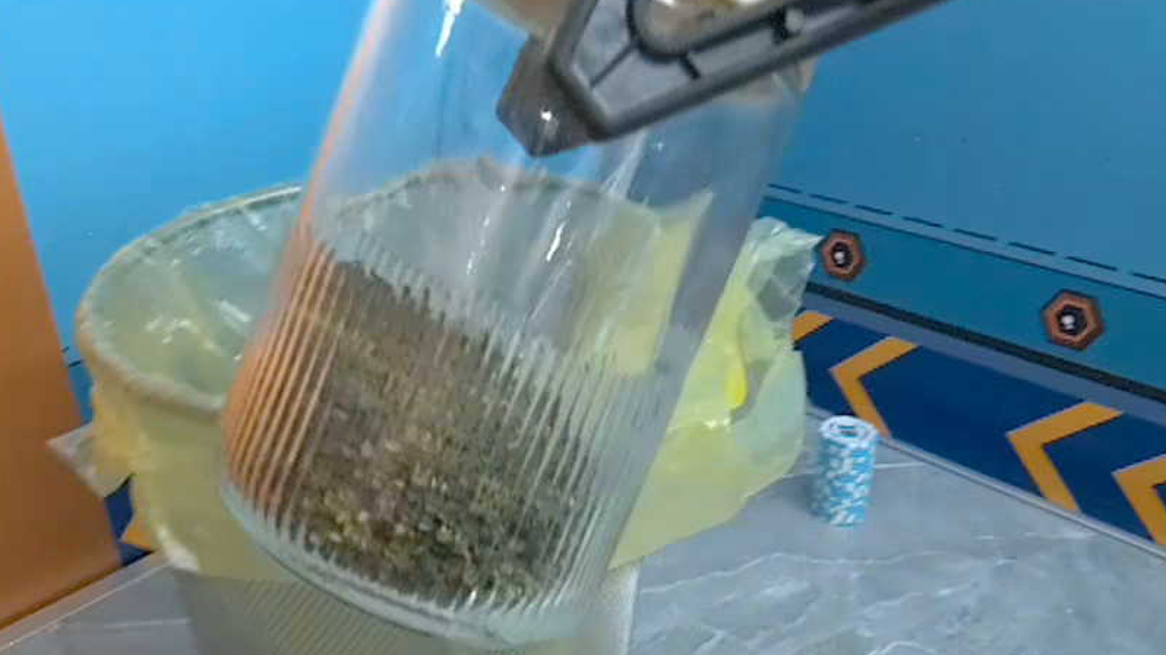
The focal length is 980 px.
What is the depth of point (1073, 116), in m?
0.715
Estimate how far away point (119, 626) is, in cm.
66.0
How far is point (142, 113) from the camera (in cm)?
64.5
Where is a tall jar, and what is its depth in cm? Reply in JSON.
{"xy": [501, 288], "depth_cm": 14.9}
